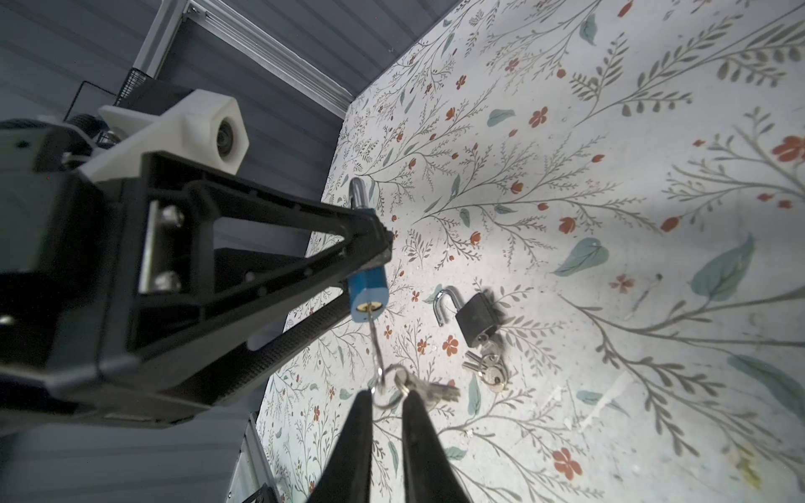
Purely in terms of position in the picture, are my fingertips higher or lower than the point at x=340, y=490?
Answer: higher
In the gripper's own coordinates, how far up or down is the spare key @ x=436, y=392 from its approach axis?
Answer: 12.0 cm down
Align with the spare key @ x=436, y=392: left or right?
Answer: right
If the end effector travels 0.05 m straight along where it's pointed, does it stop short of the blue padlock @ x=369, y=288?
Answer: nope
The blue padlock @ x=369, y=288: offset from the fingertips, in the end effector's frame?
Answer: 0.6 cm to the left; 2.7 cm up; 2.5 cm forward
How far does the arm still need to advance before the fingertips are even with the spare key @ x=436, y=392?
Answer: 9.5 cm
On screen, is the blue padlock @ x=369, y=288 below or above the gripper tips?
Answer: above
